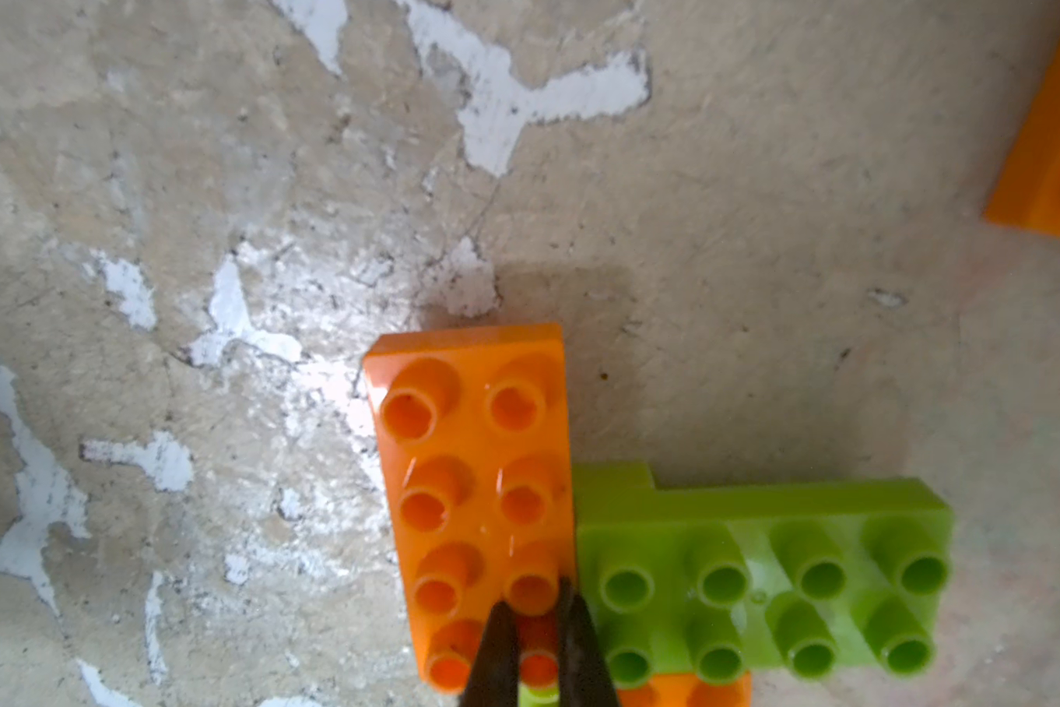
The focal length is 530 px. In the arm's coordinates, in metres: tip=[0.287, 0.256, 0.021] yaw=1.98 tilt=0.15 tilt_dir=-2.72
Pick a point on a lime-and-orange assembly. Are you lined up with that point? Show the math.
Lime-and-orange assembly: pixel (734, 580)
Spot straight below the gripper: (534, 547)
Offset right in the picture ≈ 0.034 m
Offset up in the picture ≈ 0.013 m, after correcting for the viewing angle (in raw pixels, the point is below the landing spot)
Picture right, in the arm's axes = (cos(yaw), sin(yaw)) = (cos(1.98), sin(1.98)) = (-0.398, 0.917)
Picture up, in the arm's axes = (-sin(yaw), cos(yaw)) = (-0.917, -0.398)
Move = offset right * picture right + offset up * picture up = 0.034 * (-0.398, 0.917) + 0.013 * (-0.917, -0.398) = (-0.025, 0.026) m
Target = tip + move = (0.287, 0.256) + (-0.025, 0.026) = (0.262, 0.282) m
Distance to move = sqrt((-0.025)^2 + 0.026^2) = 0.036 m
Lined up (within 0.02 m)? 0.036 >= 0.02, so no
